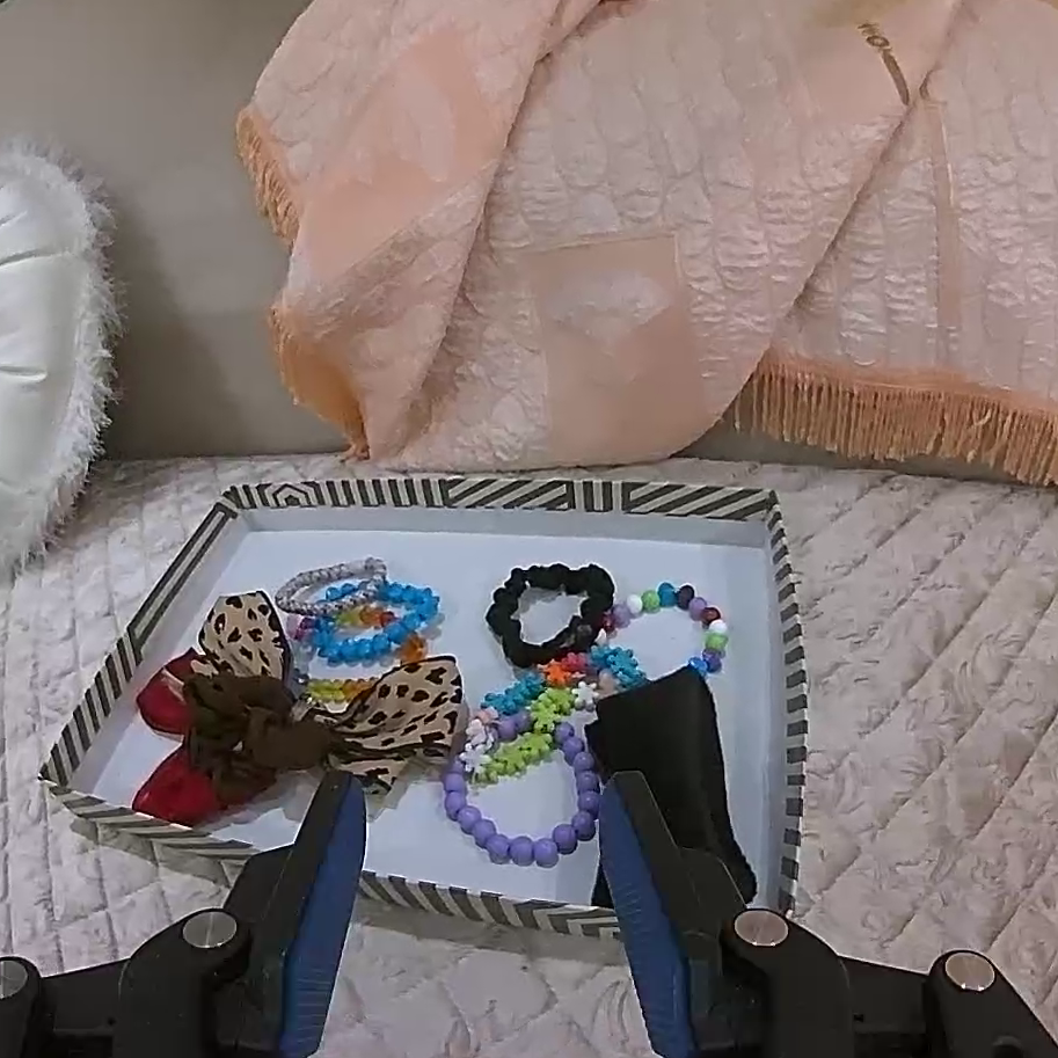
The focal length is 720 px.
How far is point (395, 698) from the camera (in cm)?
30.7
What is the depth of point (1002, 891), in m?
0.208
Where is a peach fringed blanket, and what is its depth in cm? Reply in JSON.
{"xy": [867, 121], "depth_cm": 26.3}
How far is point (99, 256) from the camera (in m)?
0.445
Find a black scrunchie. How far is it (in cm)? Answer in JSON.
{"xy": [590, 581], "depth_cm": 34.3}
